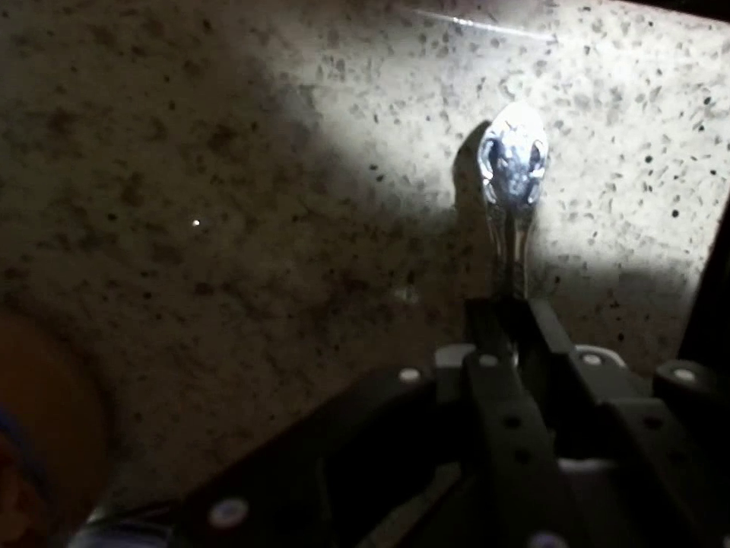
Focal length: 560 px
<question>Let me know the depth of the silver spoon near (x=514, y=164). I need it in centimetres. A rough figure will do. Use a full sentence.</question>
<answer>Looking through the camera, the silver spoon near (x=514, y=164) is about 17 centimetres away.</answer>
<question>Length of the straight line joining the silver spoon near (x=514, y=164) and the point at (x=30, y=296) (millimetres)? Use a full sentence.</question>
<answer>The silver spoon near (x=514, y=164) and the point at (x=30, y=296) sit about 158 millimetres from each other.</answer>
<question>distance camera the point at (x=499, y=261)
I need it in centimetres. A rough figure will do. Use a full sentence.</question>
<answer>The distance from the camera to the point at (x=499, y=261) is 17 centimetres.</answer>
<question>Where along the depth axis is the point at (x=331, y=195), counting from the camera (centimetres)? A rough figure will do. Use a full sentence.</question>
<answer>Along the camera's viewing axis, the point at (x=331, y=195) is 18 centimetres out.</answer>
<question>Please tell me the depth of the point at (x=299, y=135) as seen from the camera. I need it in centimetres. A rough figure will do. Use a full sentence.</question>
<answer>The range from the camera to the point at (x=299, y=135) is 17 centimetres.</answer>
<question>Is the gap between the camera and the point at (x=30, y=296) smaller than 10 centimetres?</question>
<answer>No.</answer>
